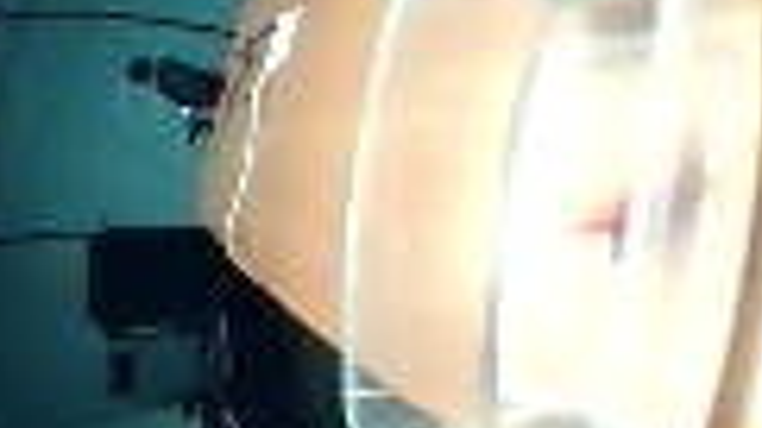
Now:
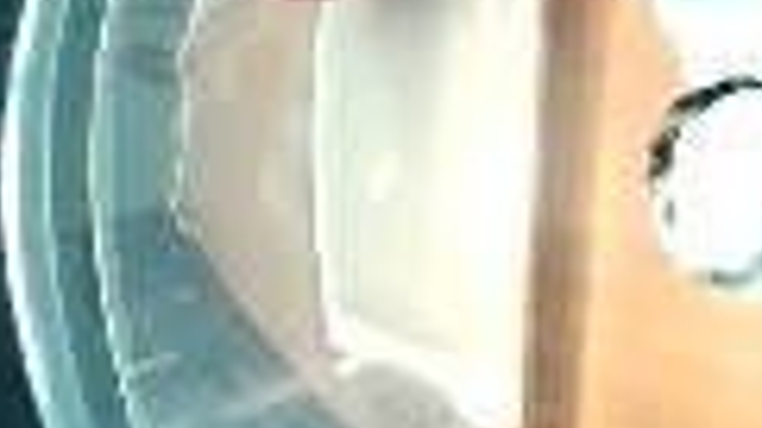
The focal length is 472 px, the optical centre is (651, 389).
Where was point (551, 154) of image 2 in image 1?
[741, 309]
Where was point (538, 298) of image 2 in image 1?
[722, 381]
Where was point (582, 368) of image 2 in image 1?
[745, 419]
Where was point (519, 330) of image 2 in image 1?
[710, 397]
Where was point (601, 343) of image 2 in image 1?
[760, 406]
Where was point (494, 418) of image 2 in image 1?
out of view
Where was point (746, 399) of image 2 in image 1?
out of view
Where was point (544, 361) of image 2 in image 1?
[720, 415]
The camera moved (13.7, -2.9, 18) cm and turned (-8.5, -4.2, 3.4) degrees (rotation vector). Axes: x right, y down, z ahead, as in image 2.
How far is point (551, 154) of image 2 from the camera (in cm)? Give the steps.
In image 1: (741, 309)
Lens distortion: too large to triangulate
Depth ≈ 17.9 cm
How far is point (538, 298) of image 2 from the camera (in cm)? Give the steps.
In image 1: (722, 381)
Lens distortion: small
Without the rotation = (722, 381) rotated by (8.5, 4.2, -3.4) degrees = (756, 304)
Shift in x = 756 - 538 = 218 px
Pixels from centre = 756 - 651 = 105 px
Depth = (focal length × move right - pixels from centre × move ahead) / shift = (472 × 13.7 - 105 × 18) / 218 = (6466.4 - 1890) / 218 = 4576.4 / 218 = 21.0 cm
